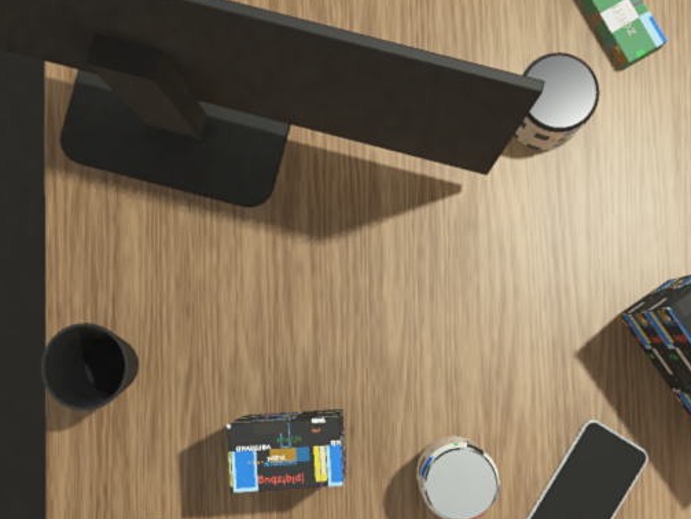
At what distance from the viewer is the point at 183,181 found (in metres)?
1.250

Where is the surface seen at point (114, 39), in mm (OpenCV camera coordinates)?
(-180, -172, 986)

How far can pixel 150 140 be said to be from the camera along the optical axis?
125.3 centimetres

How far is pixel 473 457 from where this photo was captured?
1.121 m

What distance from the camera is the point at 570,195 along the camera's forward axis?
1.251m

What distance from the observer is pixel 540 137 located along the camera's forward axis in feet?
3.904

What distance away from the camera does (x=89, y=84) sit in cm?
125.9

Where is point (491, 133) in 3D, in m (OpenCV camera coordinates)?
(0.113, -0.098, 0.978)

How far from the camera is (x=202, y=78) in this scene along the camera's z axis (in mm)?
1071

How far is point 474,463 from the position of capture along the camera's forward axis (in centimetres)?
112.1

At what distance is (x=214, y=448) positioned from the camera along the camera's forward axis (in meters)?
1.240
